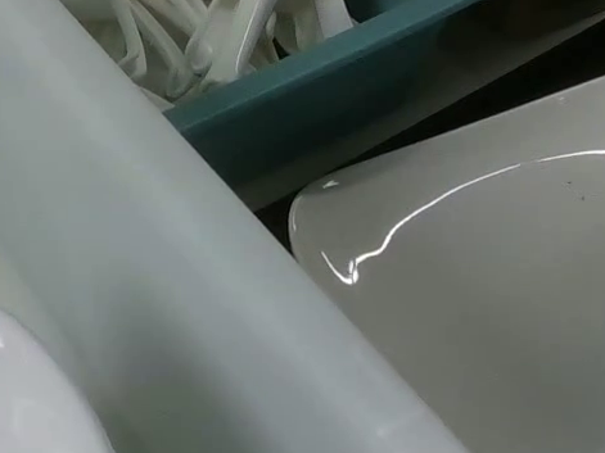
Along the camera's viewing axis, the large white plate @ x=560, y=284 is 20 in out.
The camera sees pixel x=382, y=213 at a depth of 21 in.
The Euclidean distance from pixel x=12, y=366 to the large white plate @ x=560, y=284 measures 11 in.
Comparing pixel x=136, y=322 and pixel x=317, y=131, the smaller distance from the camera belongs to pixel x=136, y=322.
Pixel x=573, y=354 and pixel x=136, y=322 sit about 8 in from each other.
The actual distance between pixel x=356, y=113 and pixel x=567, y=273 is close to 5 in.
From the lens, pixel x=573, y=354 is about 19 in away.
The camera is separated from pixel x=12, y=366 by 12 in.
